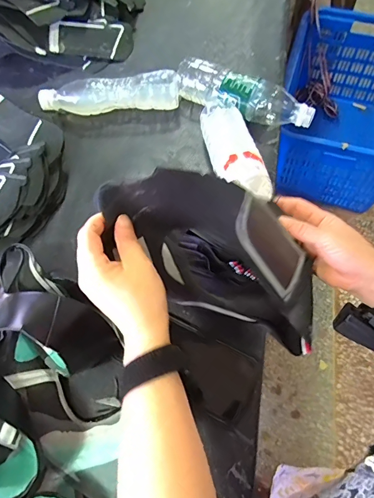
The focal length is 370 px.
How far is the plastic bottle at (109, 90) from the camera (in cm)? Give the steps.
Opposite edges: (38, 98), (179, 89)
Physical size ≈ 23.6 cm
Apparent size = sqrt((179 - 38)^2 + (98 - 89)^2) = 141 px
Depth = focal length * physical size / apparent size = 370 * 23.6 / 141 = 61.9 cm
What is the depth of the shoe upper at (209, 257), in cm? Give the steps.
Opposite edges: (97, 196), (313, 291)
Physical size ≈ 23.4 cm
Apparent size = sqrt((313 - 97)^2 + (291 - 196)^2) = 236 px
Depth = focal length * physical size / apparent size = 370 * 23.4 / 236 = 36.7 cm
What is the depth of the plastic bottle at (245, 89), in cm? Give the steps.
Opposite edges: (177, 73), (313, 118)
Physical size ≈ 22.8 cm
Apparent size = sqrt((313 - 177)^2 + (118 - 73)^2) = 143 px
Depth = focal length * physical size / apparent size = 370 * 22.8 / 143 = 59.0 cm
